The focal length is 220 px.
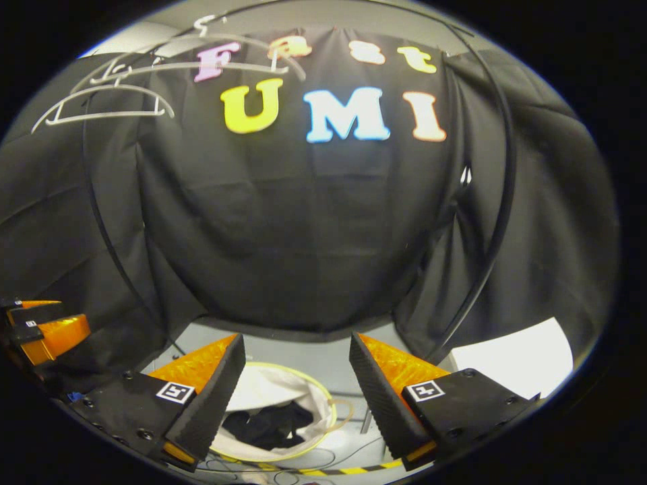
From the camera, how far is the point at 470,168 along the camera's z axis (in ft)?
2.423

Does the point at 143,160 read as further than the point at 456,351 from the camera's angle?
Yes

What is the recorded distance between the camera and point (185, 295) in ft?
3.424

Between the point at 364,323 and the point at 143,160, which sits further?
the point at 364,323

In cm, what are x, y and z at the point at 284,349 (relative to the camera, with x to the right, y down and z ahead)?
(-20.5, 68.1, 106.7)

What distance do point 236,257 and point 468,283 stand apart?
3.612 ft

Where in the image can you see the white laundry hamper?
[275, 387]

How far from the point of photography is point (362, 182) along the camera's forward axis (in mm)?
870

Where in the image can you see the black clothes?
(267, 426)

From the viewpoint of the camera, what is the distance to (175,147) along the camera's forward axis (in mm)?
757

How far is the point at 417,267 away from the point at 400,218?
0.352 meters

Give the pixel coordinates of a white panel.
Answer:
(514,357)

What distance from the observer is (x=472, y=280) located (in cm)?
79.8

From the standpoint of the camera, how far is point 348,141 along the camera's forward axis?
0.809 metres

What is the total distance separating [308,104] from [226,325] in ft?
4.690

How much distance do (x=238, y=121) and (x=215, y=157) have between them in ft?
0.711

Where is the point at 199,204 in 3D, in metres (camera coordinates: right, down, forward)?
(-0.547, -0.198, 0.836)

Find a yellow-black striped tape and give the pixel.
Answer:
(349, 470)

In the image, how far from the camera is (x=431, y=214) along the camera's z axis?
3.045ft

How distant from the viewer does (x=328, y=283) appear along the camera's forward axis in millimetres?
1013

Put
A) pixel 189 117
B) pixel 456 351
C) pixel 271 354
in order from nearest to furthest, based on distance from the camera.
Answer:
1. pixel 456 351
2. pixel 189 117
3. pixel 271 354
